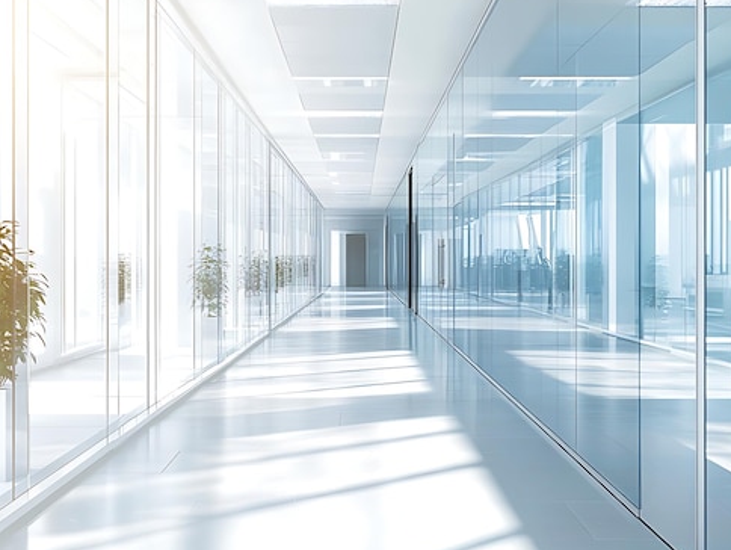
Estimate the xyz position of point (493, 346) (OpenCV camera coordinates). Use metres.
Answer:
(1.35, 0.76, 8.84)

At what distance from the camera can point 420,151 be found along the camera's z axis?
1812cm

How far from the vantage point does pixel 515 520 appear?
13.9 feet

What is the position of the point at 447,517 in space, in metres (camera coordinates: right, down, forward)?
(0.42, 1.24, 4.31)

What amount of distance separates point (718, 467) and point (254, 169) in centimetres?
1214

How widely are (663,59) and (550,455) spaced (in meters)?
2.91

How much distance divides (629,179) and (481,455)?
226 centimetres

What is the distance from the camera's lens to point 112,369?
688cm

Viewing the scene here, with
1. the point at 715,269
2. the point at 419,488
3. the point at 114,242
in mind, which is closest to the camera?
the point at 715,269

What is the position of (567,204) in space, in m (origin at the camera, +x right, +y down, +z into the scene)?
(1.41, -0.49, 5.85)

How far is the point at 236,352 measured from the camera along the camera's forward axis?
39.6ft

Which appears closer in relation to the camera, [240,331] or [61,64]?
[61,64]

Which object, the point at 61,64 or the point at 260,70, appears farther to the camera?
the point at 260,70

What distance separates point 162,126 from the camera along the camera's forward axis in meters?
8.66

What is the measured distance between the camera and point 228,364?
436 inches

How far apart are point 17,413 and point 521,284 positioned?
426cm

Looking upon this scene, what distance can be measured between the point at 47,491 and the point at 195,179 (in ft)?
17.7

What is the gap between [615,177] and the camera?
15.4ft

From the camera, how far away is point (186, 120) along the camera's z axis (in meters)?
9.31

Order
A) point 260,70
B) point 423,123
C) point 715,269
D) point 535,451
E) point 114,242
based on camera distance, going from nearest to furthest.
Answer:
point 715,269
point 535,451
point 114,242
point 260,70
point 423,123

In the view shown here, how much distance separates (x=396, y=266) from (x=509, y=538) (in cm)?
2746

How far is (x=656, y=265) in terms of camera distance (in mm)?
4026

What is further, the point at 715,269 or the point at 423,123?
the point at 423,123
